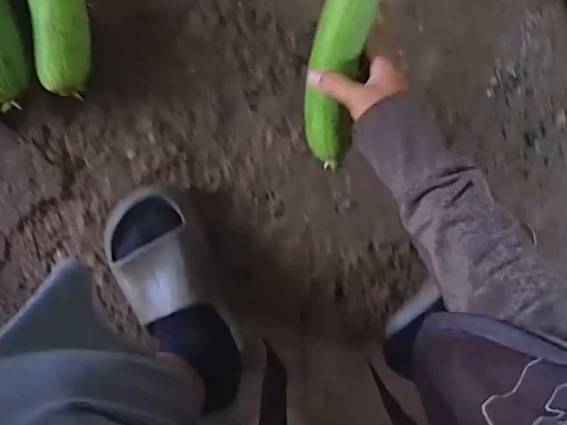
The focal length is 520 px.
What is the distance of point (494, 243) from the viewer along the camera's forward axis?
0.369 meters

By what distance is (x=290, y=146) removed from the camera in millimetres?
558

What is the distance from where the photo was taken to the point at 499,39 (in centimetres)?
55.7

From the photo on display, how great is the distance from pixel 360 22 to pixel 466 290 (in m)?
0.242

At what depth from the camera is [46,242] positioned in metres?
0.543

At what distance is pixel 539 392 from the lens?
285 millimetres

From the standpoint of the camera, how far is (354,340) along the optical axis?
0.662m

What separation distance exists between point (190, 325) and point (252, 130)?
0.215 m

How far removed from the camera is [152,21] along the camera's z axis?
1.549 ft

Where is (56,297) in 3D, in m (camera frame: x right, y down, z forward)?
(-0.150, 0.053, 0.317)

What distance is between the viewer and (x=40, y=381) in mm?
220

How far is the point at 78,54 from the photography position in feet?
1.430

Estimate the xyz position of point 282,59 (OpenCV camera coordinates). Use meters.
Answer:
(0.000, -0.159, 0.520)

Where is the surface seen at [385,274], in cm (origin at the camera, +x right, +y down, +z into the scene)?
(12.9, 7.7, 64.3)
